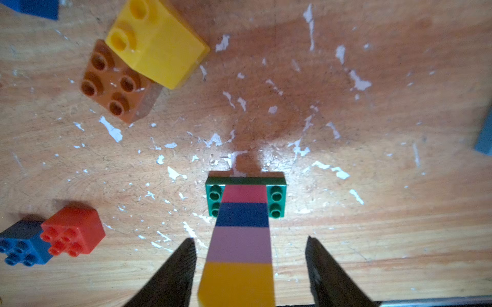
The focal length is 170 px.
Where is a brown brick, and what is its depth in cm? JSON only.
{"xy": [114, 82], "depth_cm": 9.6}
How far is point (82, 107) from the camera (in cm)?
12.3
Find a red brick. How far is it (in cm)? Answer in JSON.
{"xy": [72, 231], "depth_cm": 14.5}
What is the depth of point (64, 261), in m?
0.189
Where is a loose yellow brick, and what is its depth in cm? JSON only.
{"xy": [156, 42], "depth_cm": 8.2}
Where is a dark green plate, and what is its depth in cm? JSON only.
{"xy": [276, 201], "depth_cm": 13.7}
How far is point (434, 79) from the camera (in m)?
0.109
